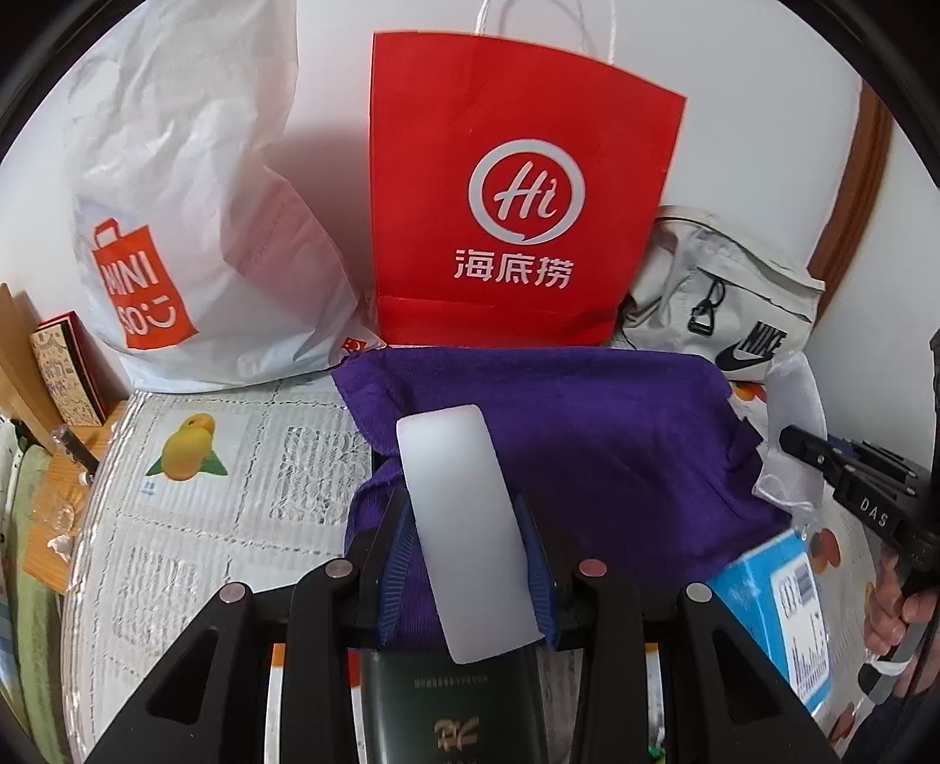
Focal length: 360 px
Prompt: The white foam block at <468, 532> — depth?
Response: 10.5 cm

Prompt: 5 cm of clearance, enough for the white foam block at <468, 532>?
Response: yes

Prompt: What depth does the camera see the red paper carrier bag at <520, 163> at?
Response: 20.6 cm

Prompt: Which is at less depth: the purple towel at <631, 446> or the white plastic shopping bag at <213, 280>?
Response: the white plastic shopping bag

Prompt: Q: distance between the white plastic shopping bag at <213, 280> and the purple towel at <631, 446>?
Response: 32.9 cm

